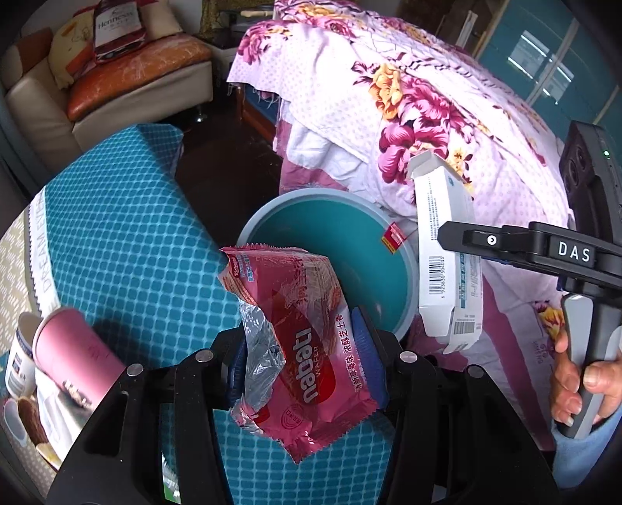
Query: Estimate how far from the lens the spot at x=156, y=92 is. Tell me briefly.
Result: In this image, the depth of the spot at x=156, y=92 is roughly 64.1cm.
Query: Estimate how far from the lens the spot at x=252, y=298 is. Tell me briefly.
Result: In this image, the depth of the spot at x=252, y=298 is roughly 8.8cm.
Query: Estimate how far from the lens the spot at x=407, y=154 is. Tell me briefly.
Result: In this image, the depth of the spot at x=407, y=154 is roughly 30.7cm.
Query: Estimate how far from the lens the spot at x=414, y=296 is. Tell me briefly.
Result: In this image, the depth of the spot at x=414, y=296 is roughly 27.8cm.
